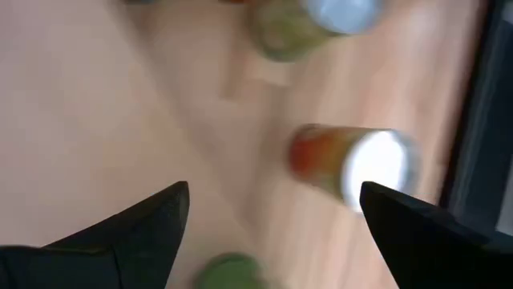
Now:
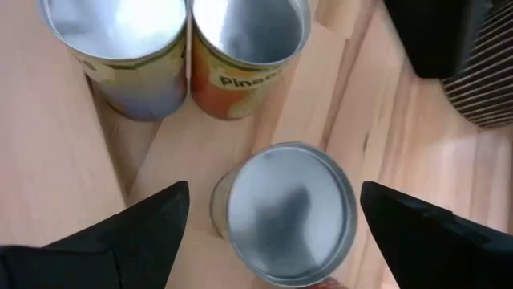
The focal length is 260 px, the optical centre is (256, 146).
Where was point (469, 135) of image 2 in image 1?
out of view
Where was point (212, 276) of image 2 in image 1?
[228, 130]
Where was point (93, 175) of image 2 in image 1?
[118, 44]
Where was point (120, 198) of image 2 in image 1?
[147, 63]
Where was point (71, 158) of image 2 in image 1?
[93, 29]
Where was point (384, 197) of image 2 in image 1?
on the gripper
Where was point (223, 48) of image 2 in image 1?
out of view
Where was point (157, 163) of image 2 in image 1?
[162, 38]
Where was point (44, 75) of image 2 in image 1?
out of view
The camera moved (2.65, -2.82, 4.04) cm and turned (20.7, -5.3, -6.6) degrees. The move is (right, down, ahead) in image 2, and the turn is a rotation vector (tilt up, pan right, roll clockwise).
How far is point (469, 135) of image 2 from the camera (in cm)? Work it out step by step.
Match in image 1: out of view, so can't triangulate
Estimated depth ≈ 29.6 cm
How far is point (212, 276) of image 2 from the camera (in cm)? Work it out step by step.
Match in image 1: (228, 130)
Lens distortion: small
Corrected for the turn = (228, 130) rotated by (-20.7, 5.3, 6.6) degrees = (248, 224)
Disparity in y = 224 - 276 = -52 px
Pixels from centre = 224 - 146 = 78 px
Depth = (focal length × move down - pixels from centre × move ahead) / disparity = (260 × (-2.82) - 78 × 4.04) / (-52) = (-733.2 - 315.12) / (-52) = -1048.32 / (-52) = 20.2 cm
